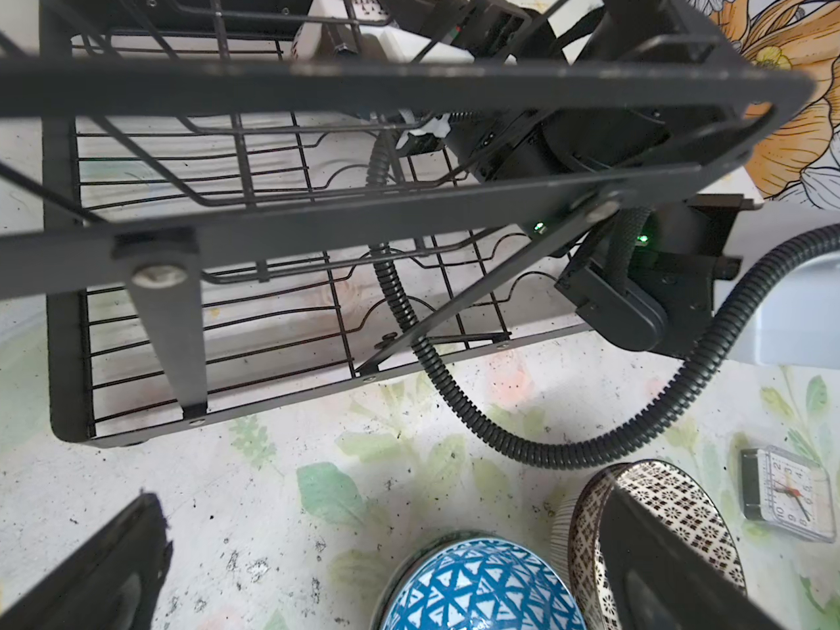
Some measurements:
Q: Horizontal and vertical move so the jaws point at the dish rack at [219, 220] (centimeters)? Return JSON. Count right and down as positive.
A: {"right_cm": -2.5, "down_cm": -6.3}
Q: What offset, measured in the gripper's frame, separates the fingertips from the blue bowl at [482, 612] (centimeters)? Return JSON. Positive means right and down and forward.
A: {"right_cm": 5.5, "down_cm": 17.8, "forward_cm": 7.5}
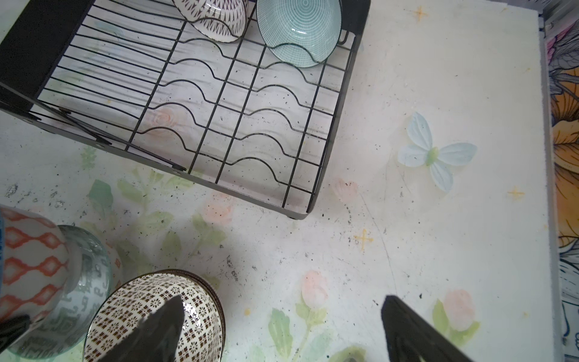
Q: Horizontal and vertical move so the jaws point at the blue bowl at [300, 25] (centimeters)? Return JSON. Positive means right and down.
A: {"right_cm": 2.7, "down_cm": -15.3}
